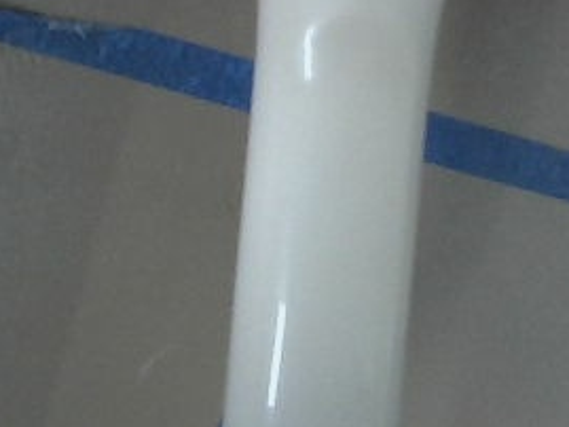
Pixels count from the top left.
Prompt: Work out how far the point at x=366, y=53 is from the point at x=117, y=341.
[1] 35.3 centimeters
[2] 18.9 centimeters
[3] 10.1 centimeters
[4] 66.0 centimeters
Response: 3

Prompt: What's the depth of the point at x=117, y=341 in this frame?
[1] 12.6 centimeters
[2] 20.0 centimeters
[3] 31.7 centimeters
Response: 2

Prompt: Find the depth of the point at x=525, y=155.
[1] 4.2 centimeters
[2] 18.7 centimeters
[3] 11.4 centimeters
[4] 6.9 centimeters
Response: 2

